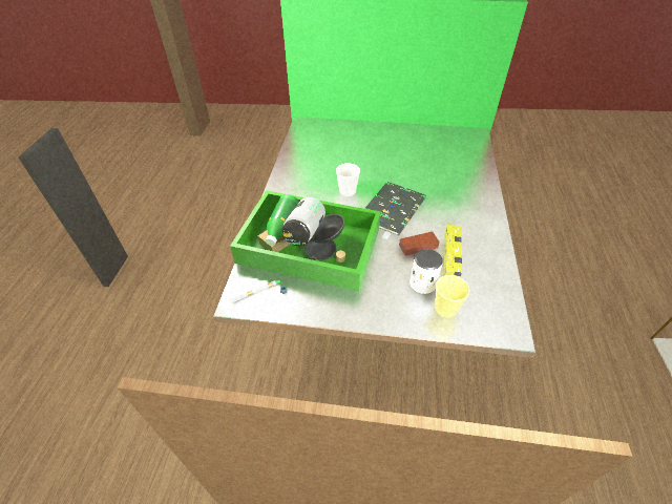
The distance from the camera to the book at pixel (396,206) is 4.6 ft.
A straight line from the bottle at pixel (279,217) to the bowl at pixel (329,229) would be 0.5 ft long.
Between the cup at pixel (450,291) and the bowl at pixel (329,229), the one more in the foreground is the cup.
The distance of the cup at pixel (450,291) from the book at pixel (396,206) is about 1.3 ft.
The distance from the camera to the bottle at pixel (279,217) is 4.0 ft.
